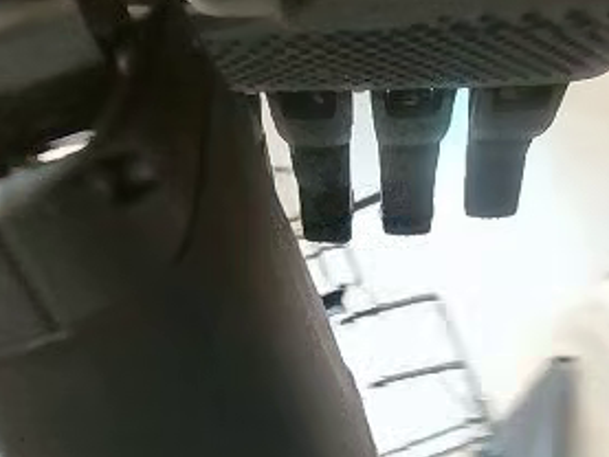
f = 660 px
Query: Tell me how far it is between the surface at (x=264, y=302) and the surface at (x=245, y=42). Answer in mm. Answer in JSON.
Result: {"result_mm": 25}
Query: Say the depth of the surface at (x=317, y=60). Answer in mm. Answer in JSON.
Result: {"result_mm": 74}
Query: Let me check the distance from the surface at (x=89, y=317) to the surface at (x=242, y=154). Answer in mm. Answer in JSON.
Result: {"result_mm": 20}
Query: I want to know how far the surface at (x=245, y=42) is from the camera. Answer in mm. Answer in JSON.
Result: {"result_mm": 68}
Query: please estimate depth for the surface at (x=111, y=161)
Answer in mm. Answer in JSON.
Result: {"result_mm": 54}
